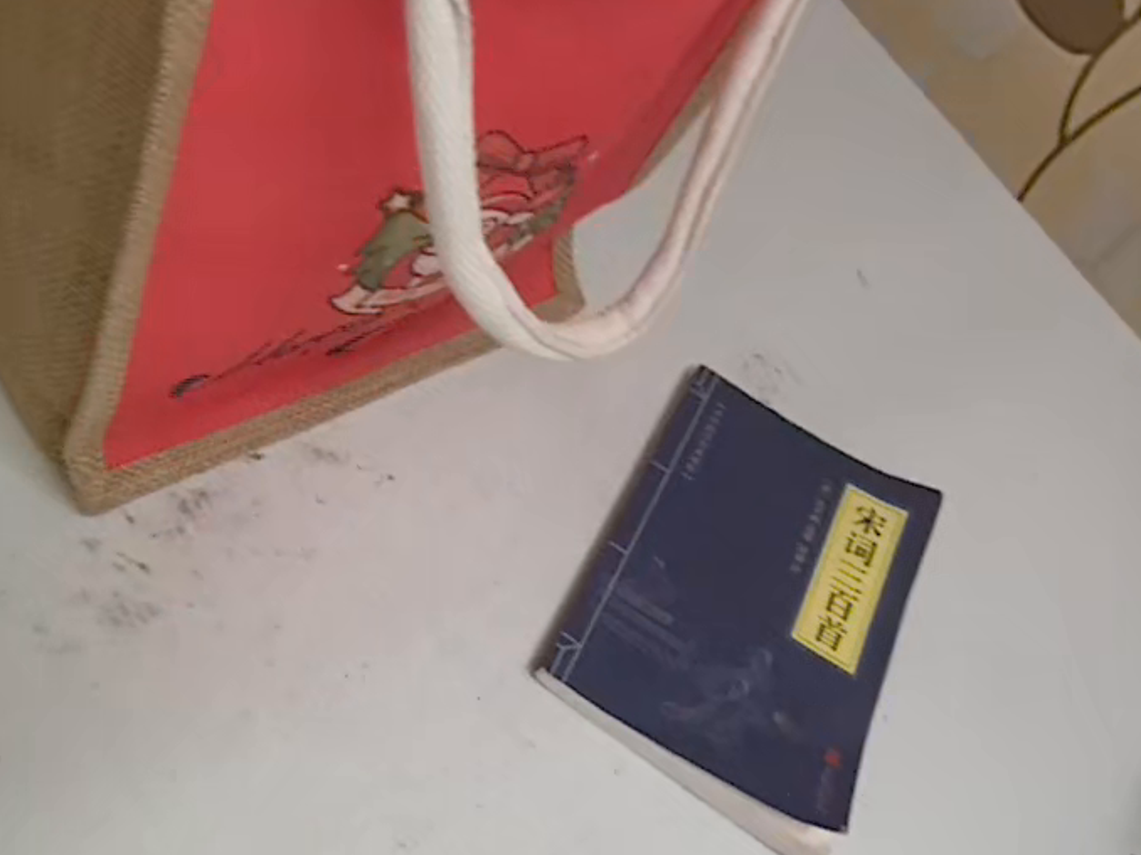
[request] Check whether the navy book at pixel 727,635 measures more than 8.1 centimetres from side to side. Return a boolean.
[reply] true
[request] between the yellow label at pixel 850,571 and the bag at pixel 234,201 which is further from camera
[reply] yellow label
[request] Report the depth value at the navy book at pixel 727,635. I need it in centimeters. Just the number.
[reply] 46.4
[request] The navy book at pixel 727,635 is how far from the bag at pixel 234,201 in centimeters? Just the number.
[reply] 25.6
